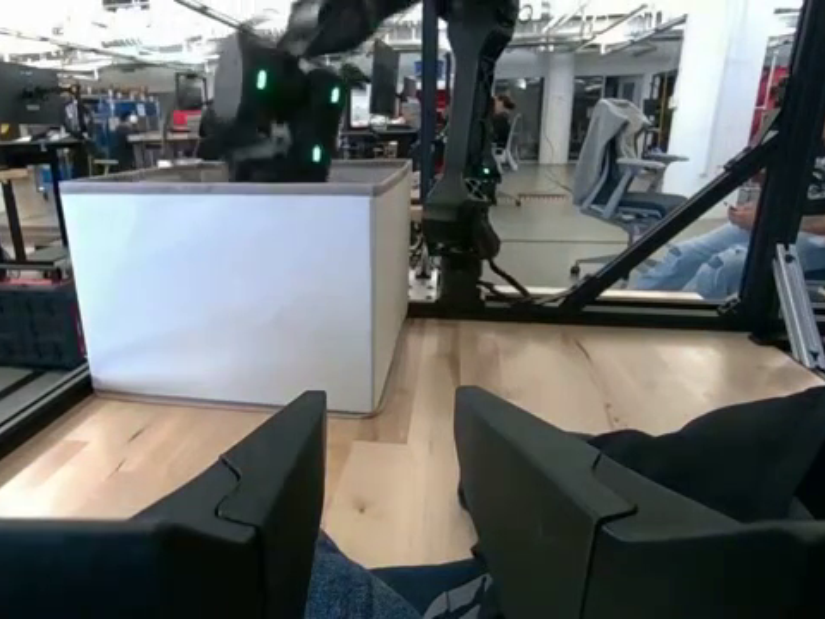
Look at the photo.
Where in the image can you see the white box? x=234, y=274
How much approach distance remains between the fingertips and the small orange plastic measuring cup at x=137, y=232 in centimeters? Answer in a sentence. No small orange plastic measuring cup in view, so I can't say.
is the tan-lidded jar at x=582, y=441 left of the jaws I don't see the tan-lidded jar anywhere in the frame.
